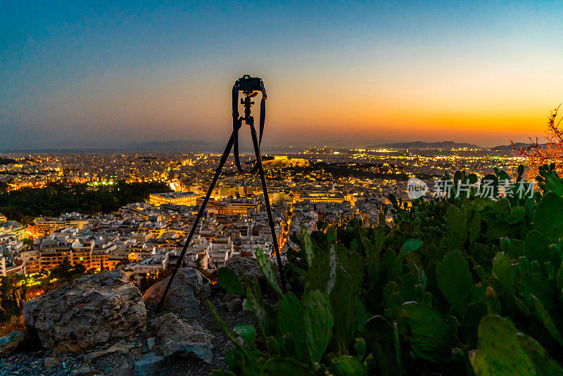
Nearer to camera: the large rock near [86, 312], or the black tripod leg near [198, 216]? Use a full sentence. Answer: From the camera's viewpoint, the closer of the large rock near [86, 312] and the black tripod leg near [198, 216] is the large rock.
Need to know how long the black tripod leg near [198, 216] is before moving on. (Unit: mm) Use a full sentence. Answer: At full length, the black tripod leg near [198, 216] measures close to 1169 mm.
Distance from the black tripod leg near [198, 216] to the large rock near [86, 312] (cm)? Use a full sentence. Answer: A straight line from the large rock near [86, 312] to the black tripod leg near [198, 216] would be 82 cm long.
